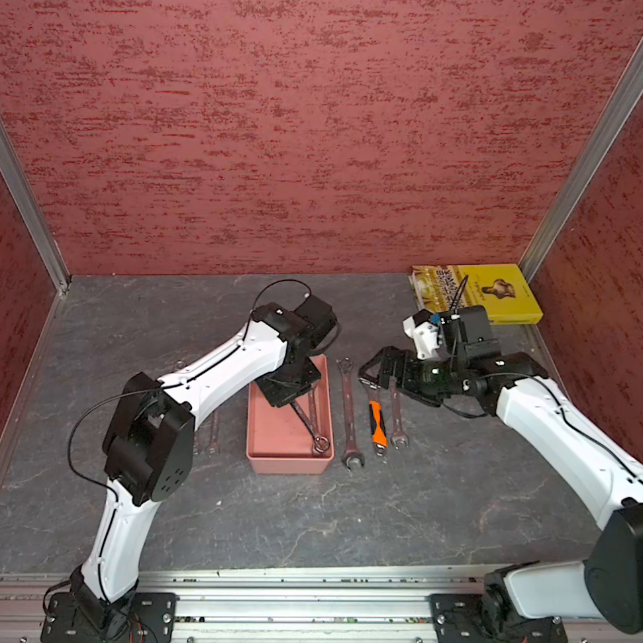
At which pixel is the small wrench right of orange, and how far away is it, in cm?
(398, 442), 94.6 cm
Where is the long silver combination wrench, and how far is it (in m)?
(351, 457), 0.919 m
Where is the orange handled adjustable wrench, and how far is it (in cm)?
(378, 428), 96.0 cm
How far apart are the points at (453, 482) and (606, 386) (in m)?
0.373
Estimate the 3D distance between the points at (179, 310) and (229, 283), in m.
0.149
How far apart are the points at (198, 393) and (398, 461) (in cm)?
54.2
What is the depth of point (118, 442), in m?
0.556
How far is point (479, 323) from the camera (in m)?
0.666
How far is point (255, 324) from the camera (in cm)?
65.2
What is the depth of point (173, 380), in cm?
55.5
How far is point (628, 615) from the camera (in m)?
0.437
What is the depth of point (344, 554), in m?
0.822
